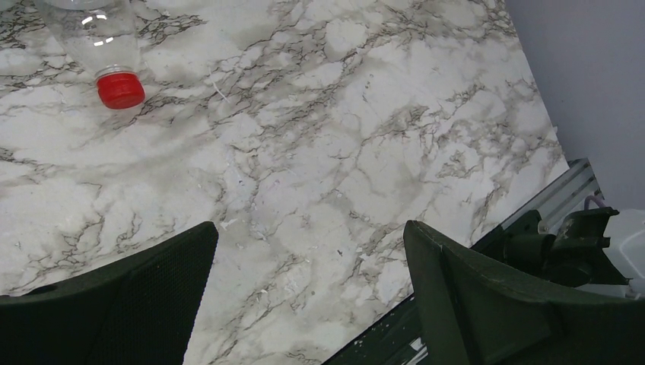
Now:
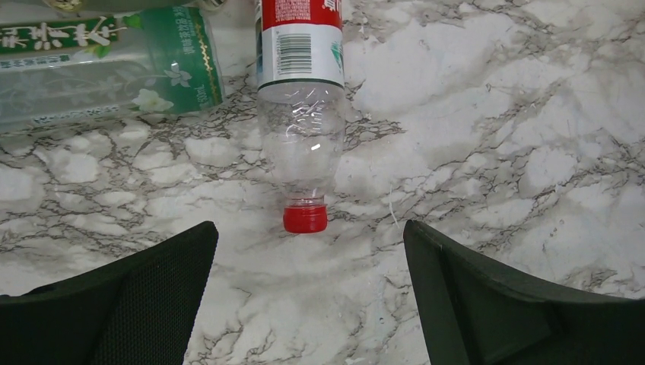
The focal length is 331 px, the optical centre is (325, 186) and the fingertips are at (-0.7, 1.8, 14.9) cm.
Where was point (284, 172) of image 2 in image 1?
[92, 65]
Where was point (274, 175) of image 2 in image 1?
[88, 74]
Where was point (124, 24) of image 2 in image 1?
out of view
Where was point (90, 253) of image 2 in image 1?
out of view
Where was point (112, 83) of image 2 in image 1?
out of view
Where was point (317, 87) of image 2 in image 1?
out of view
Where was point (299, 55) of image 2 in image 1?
out of view
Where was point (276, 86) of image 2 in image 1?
out of view
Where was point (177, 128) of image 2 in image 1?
out of view
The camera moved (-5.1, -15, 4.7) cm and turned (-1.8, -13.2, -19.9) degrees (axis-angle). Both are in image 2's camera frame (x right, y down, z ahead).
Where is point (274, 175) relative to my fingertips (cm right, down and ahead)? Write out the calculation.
In image 1: (88, 74)
Lens distortion: small
Without the rotation = (88, 74) rotated by (1.8, 13.2, 19.9) degrees = (231, 20)
Disparity in y = 20 - 175 = -155 px
Pixels from centre = 20 - 186 = -166 px
Depth = (focal length × move down - pixels from centre × move ahead) / disparity = (331 × (-15) - (-166) × 4.7) / (-155) = (-4965 - (-780.2)) / (-155) = -4184.8 / (-155) = 27.0 cm
Right of the camera = (x - centre x) × depth / focal length = (274 - 325) × 27.0 / 331 = -4.2 cm
Down from the camera = (y - centre y) × depth / focal length = (175 - 186) × 27.0 / 331 = -0.9 cm
Offset = (right, down, depth) - fingertips = (-4.2, -0.9, 27.0) - (-0.7, 1.8, 14.9) = (-3.5, -2.7, 12.1) cm
Would the fingertips close on that exact spot? no
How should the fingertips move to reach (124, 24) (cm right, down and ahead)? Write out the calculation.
In image 1: out of view, so can't triangulate
Depth by eye ≈ 18.5 cm
Right of the camera ≈ -11.4 cm
Down from the camera ≈ -9.2 cm
Offset = (right, down, depth) - fingertips = (-11.4, -9.2, 18.5) - (-0.7, 1.8, 14.9) = (-10.7, -11.0, 3.6) cm
Would the fingertips close on that exact spot? no
